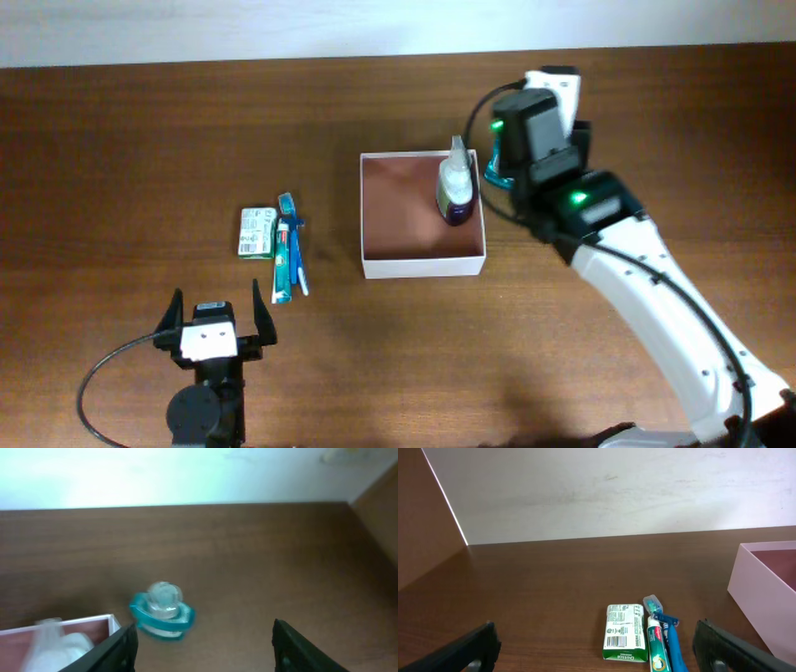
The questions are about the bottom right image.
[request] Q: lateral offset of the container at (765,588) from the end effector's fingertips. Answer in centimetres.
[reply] Right by 21.6 cm
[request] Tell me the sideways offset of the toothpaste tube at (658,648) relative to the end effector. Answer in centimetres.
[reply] Right by 7.7 cm
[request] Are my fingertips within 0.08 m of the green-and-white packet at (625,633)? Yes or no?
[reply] No
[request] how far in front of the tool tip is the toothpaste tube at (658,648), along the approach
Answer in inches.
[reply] Roughly 4.3 in
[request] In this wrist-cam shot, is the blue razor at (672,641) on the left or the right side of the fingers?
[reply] Right
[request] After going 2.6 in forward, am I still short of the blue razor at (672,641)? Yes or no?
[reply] Yes
